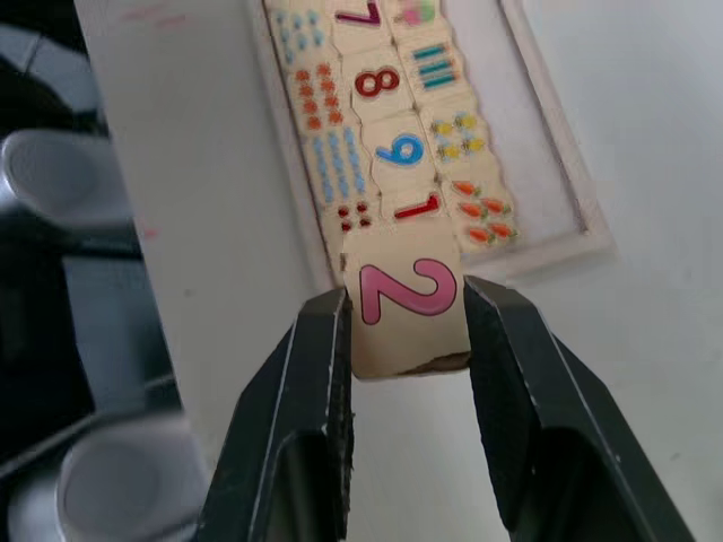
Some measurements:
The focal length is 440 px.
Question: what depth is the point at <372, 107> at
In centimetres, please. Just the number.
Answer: 20.4

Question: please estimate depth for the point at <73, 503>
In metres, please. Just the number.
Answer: 0.275

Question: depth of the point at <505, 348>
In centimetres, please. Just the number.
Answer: 6.9

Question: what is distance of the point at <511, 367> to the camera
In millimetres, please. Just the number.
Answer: 66

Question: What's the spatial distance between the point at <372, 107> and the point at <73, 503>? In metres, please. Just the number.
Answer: 0.296

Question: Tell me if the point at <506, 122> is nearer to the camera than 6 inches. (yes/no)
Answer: no

